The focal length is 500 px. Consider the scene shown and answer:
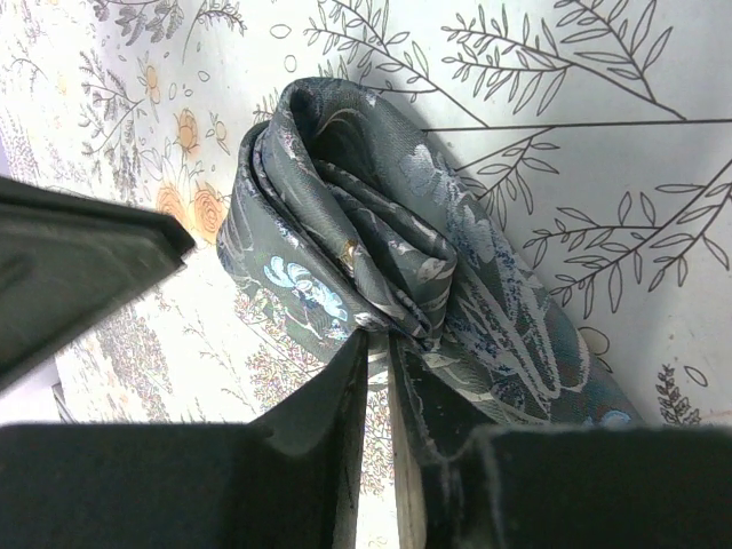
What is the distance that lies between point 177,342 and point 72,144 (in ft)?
0.55

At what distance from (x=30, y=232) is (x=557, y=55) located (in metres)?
0.13

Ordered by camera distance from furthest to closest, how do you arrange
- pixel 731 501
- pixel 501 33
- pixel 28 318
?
pixel 28 318
pixel 501 33
pixel 731 501

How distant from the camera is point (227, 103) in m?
0.20

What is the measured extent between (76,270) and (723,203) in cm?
14.7

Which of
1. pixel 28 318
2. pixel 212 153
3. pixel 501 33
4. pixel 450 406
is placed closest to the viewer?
pixel 450 406

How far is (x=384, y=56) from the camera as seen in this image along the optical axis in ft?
0.45

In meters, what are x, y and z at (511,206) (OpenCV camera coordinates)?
(0.036, -0.017, 0.122)

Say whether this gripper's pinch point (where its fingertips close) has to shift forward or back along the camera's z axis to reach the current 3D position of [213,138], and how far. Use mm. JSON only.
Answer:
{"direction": "forward", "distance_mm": 66}

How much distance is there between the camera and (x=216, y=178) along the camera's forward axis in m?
0.22

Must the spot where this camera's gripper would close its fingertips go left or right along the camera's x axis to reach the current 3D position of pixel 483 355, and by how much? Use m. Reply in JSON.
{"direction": "right", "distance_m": 0.026}

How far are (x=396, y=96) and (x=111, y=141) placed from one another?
0.23 meters

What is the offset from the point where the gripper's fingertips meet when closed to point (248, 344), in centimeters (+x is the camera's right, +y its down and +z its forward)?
(-6.0, 1.4, 8.9)

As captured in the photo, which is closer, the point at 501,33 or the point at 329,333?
the point at 501,33

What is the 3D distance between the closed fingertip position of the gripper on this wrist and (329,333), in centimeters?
1.5

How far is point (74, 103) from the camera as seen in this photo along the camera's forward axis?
1.067 ft

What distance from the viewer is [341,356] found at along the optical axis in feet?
0.39

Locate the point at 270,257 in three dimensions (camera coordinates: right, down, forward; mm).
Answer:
(-28, -5, 145)

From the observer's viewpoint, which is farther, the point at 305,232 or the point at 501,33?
the point at 305,232

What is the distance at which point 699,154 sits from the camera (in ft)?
0.30

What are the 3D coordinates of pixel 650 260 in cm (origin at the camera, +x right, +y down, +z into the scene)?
(6.0, -0.3, 10.2)

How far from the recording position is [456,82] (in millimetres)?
124

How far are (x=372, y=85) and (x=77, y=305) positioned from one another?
102 mm

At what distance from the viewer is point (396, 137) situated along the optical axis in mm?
133

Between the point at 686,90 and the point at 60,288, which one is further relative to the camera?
the point at 60,288

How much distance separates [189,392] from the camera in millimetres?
310

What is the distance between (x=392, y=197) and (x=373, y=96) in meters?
0.03
